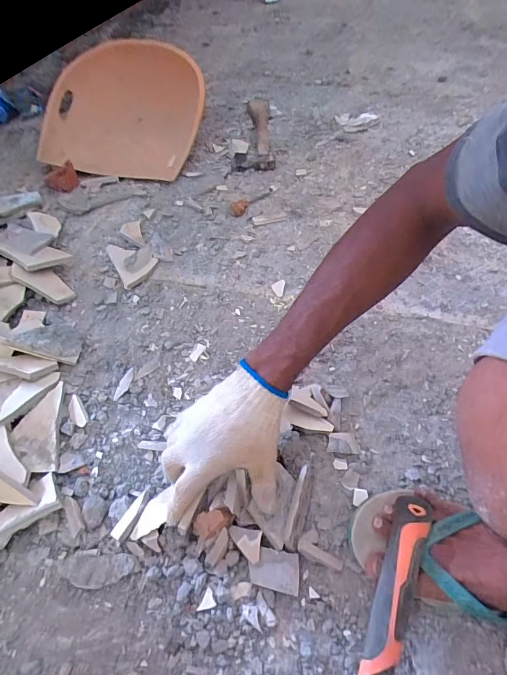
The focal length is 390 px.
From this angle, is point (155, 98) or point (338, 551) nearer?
point (338, 551)

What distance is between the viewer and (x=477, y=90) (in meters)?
1.263

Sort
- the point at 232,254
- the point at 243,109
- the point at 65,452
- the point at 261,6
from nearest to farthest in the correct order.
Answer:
the point at 65,452
the point at 232,254
the point at 243,109
the point at 261,6

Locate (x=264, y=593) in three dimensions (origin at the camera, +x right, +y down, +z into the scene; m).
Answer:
(0.012, 0.280, 0.421)

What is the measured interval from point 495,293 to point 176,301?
57.6 centimetres

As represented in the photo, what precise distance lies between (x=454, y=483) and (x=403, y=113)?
105.6 centimetres

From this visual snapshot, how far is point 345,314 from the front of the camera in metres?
0.395

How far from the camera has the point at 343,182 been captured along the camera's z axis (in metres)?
0.888

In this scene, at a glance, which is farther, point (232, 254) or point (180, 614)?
point (232, 254)

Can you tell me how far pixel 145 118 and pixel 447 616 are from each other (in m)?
1.084

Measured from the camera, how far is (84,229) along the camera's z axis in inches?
30.47

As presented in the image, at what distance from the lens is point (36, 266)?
65.4 centimetres

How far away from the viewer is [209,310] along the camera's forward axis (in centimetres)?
66.6

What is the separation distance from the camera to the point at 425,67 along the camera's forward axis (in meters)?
1.282

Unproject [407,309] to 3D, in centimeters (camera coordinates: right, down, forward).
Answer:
(27.0, -5.0, 67.3)

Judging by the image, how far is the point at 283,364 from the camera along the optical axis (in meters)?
0.401

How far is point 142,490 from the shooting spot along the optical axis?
49.1 cm

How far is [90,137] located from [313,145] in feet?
1.813

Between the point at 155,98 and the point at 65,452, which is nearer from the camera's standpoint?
the point at 65,452

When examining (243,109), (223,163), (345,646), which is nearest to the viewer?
(345,646)

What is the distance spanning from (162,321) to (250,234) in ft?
0.868

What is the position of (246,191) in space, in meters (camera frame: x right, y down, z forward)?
(-0.016, -0.318, 0.836)

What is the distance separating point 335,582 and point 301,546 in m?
0.052
